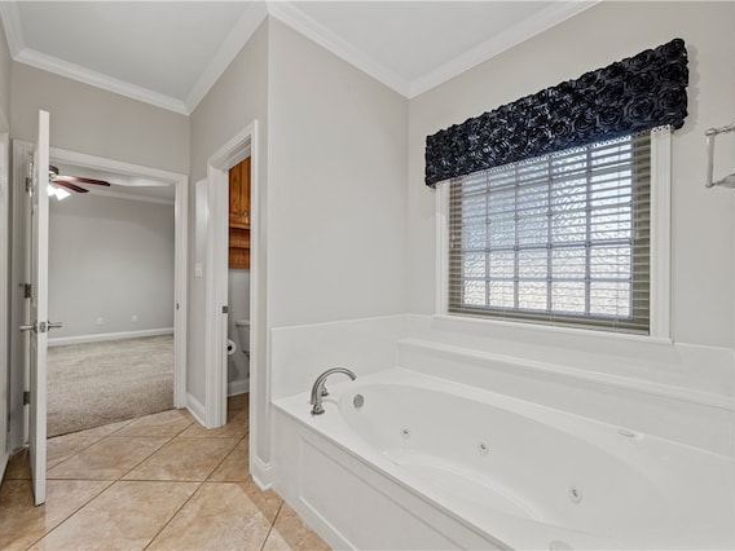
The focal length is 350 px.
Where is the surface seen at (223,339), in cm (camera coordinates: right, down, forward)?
(-106, 47, 264)

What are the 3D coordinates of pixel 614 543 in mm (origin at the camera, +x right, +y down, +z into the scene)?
(624, 678, 871)

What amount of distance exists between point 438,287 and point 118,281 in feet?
19.3

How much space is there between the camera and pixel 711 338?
1.40 meters

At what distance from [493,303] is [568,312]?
44 centimetres

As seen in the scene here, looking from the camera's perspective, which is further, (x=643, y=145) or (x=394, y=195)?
(x=394, y=195)

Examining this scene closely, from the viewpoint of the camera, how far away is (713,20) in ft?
4.56

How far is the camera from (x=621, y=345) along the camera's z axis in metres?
1.61

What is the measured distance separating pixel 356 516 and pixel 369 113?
225 cm

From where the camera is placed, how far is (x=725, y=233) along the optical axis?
1361 mm

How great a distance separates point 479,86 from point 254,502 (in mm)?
2677

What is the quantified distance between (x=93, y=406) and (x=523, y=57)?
4.11 m

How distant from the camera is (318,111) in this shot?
6.84 feet

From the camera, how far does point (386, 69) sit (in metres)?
2.39

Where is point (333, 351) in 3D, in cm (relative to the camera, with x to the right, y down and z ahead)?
(-20, 46, 214)

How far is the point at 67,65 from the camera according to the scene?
2429mm

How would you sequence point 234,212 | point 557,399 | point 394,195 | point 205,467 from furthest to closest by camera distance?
point 234,212, point 394,195, point 205,467, point 557,399

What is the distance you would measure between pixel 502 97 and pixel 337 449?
2.09 metres

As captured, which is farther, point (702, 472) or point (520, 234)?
point (520, 234)

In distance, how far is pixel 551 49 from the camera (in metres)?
1.86

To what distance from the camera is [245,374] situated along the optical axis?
350 cm

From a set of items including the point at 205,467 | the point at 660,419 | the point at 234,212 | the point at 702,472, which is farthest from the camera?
the point at 234,212

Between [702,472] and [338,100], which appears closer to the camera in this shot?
[702,472]
